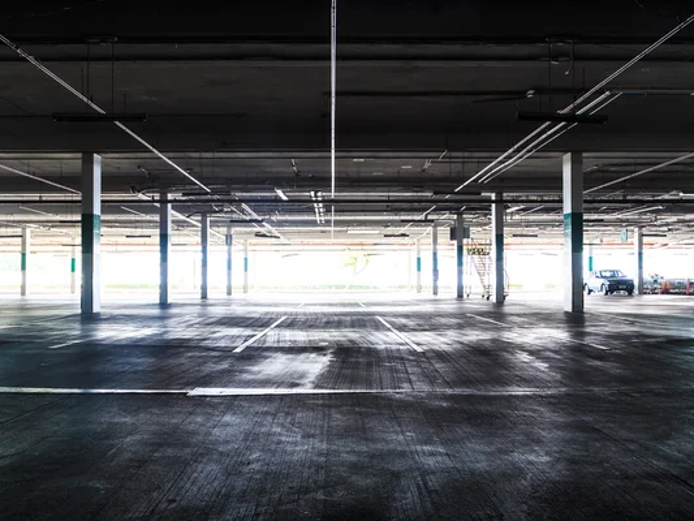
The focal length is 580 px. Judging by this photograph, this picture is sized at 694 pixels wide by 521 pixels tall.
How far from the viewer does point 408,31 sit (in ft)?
38.6

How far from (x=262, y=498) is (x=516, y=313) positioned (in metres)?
20.3

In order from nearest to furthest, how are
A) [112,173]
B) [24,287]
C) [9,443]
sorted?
[9,443] < [112,173] < [24,287]

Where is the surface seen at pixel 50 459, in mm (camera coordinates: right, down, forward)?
(-2170, 1451, 4220)

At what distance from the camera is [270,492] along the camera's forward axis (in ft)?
11.6

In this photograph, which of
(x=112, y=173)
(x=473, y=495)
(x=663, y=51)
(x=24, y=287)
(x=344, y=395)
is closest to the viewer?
(x=473, y=495)

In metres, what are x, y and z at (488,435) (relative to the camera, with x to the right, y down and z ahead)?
(1.19, 1.47, 4.91)

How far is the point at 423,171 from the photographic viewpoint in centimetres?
2803

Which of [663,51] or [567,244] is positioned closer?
[663,51]

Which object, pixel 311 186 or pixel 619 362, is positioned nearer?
pixel 619 362

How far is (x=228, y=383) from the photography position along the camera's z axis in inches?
289

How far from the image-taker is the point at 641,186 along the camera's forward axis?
100 ft

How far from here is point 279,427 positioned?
16.9ft

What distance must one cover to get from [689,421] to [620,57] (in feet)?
35.3

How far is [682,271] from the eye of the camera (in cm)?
7070

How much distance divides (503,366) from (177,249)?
61.0m

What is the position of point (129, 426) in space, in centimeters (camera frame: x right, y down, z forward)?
(-195, 149, 519)

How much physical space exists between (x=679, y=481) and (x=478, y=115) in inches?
664

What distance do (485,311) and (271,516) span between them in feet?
69.9

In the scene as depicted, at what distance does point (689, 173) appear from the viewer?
95.6 feet

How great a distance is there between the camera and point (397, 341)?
1229 centimetres

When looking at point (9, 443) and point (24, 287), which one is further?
point (24, 287)

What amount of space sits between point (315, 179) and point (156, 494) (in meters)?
25.9
